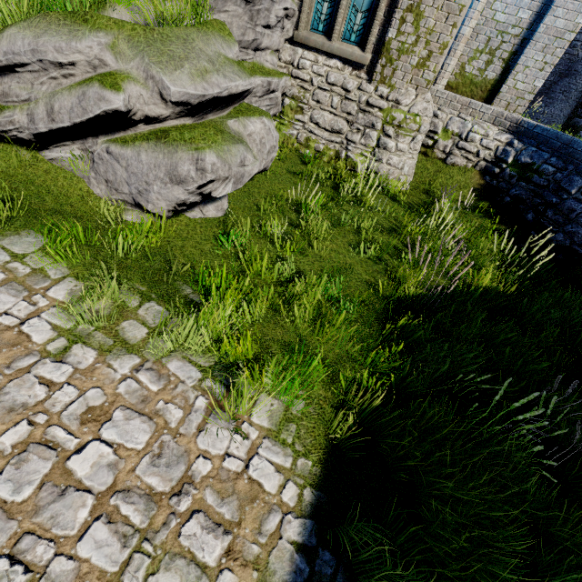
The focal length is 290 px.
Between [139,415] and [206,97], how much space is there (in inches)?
177

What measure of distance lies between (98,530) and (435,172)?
435 inches

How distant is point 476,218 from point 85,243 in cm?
960

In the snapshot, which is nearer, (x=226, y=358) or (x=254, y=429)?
(x=254, y=429)

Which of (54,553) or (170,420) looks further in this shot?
(170,420)

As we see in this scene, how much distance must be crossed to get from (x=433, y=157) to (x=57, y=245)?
33.6 ft

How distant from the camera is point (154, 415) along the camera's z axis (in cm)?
285

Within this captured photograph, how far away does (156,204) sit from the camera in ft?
15.6

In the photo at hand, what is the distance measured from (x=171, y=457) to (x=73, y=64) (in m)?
5.17

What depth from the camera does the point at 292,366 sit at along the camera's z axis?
11.4ft

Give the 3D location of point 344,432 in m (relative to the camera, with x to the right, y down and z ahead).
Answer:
(0.58, 1.53, 3.16)

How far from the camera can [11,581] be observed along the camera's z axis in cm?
193

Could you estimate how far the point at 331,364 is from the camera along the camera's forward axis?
12.9 ft

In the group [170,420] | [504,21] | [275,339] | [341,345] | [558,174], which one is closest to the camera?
[170,420]

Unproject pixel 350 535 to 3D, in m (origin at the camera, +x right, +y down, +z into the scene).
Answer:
(0.52, 2.13, 2.54)

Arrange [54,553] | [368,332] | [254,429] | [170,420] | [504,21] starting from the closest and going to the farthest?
[54,553]
[170,420]
[254,429]
[368,332]
[504,21]

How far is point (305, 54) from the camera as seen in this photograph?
8492 millimetres

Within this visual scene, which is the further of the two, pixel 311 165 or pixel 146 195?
pixel 311 165

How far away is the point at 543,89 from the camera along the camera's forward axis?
76.3 ft

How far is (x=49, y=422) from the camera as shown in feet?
8.44

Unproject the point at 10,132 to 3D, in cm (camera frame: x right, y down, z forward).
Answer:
(-431, -244, 447)

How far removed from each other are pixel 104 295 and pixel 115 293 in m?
0.13

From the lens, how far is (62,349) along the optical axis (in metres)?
3.02
